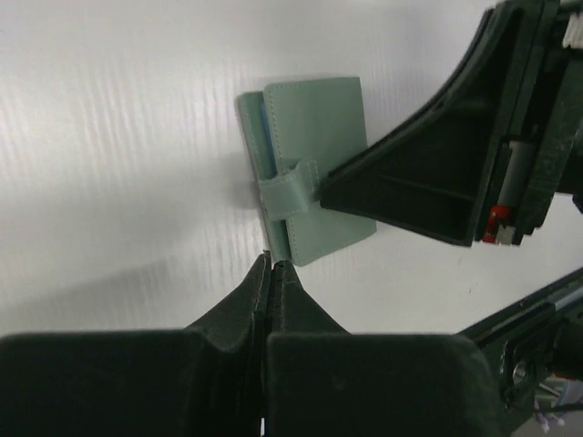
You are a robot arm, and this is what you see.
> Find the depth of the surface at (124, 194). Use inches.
6.8in.
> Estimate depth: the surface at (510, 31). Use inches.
5.1in.
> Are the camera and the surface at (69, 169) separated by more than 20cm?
No.
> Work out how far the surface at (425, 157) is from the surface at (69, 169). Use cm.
16.4cm.
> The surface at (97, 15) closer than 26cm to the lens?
Yes.
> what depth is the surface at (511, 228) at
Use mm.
155mm.
